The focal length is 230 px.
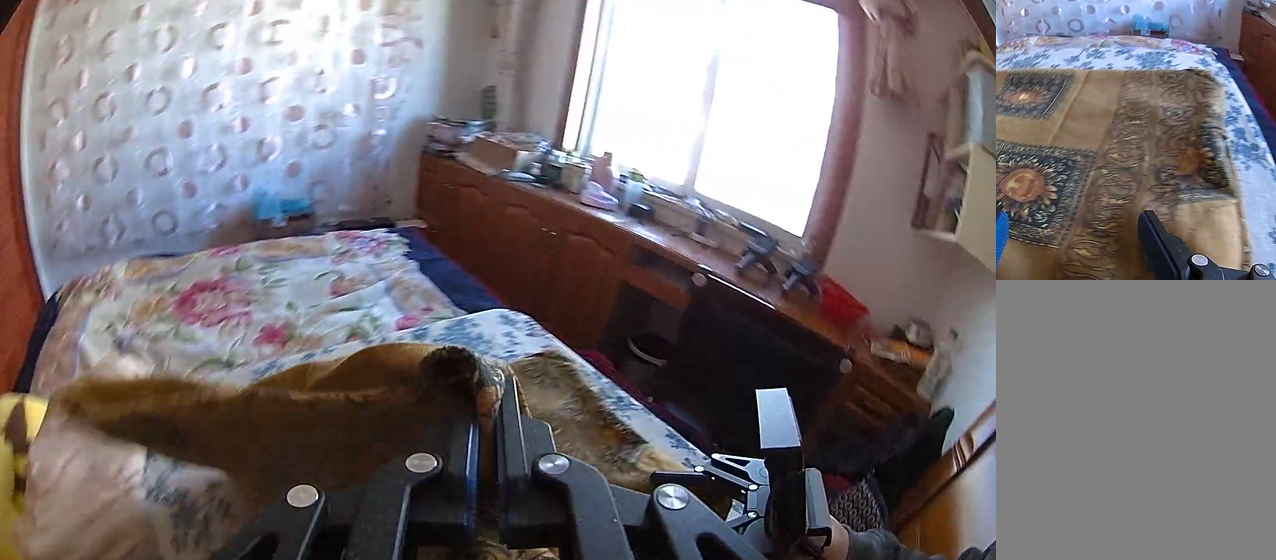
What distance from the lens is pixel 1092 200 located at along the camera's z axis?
0.14 meters

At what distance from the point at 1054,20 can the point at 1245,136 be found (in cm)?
227.6

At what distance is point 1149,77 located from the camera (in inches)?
10.32

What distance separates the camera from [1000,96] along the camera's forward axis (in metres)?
0.23

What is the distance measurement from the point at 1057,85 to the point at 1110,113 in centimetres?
8.2

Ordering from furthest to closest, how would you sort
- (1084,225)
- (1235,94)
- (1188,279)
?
1. (1235,94)
2. (1084,225)
3. (1188,279)

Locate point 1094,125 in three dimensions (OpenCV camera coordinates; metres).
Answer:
(-0.035, -0.013, 0.200)

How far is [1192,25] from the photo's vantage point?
1.97m

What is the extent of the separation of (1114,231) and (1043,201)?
0.05 meters

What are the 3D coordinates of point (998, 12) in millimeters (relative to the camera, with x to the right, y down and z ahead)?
(-1300, -1365, 1872)

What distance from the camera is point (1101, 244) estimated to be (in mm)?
119

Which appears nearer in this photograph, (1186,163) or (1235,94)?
(1186,163)

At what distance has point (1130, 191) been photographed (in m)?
0.15

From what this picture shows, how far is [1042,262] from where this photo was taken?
4.15 inches

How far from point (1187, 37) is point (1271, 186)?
2.14m

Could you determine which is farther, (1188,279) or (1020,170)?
(1020,170)

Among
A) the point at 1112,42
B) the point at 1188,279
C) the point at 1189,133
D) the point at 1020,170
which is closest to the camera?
the point at 1188,279

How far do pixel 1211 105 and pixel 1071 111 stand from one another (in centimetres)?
13.0

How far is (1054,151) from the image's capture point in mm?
172

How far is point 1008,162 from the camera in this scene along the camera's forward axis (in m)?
0.16

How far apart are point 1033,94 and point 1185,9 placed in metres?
2.08

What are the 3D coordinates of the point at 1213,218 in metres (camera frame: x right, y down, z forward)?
(0.048, 0.044, 0.131)

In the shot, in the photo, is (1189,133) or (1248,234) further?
(1189,133)
